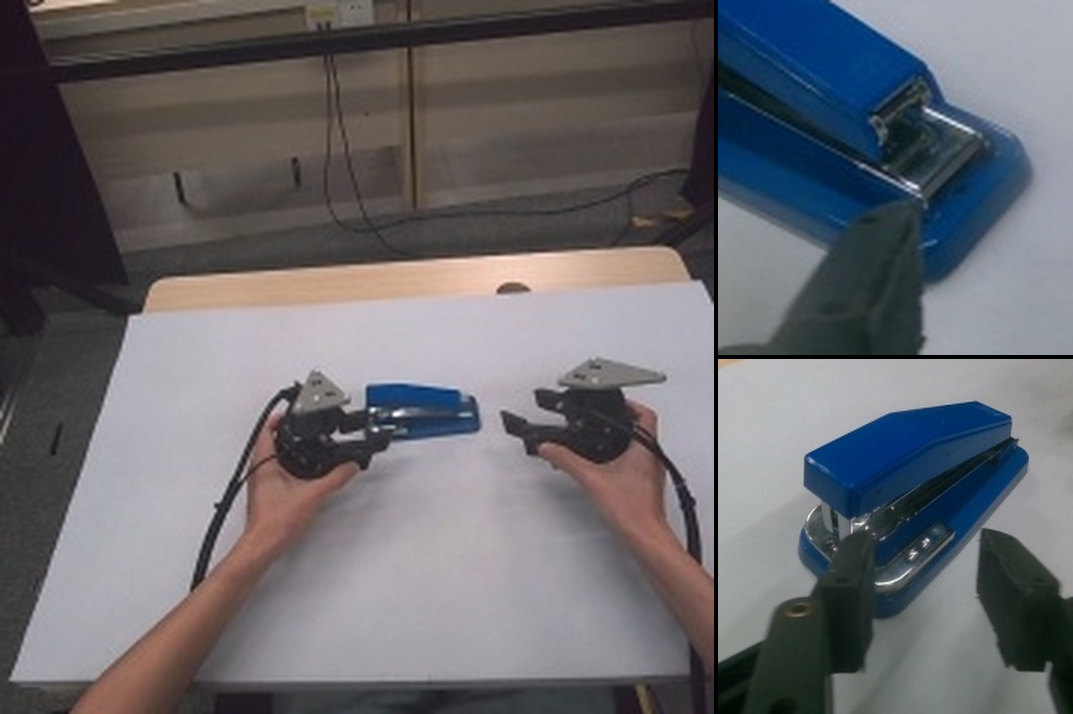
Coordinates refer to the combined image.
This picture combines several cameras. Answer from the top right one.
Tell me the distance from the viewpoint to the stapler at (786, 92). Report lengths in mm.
The stapler at (786, 92) sits about 164 mm away.
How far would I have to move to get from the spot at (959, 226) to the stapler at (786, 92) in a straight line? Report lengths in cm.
It comes to 5.2 cm.
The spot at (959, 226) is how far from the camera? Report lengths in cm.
The camera is 15.4 cm from the spot at (959, 226).
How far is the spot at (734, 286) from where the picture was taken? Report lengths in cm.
Approximately 16.9 cm.
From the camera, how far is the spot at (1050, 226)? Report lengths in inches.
Somewhere near 6.3 in.
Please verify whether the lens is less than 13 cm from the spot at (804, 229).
No
